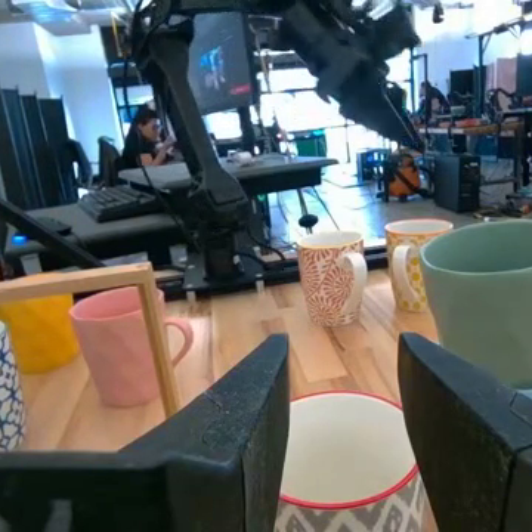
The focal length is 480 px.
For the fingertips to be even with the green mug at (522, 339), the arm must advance thirteen centimetres.
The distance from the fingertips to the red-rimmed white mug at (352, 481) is twelve centimetres.
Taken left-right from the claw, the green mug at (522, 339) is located eleven centimetres to the right.
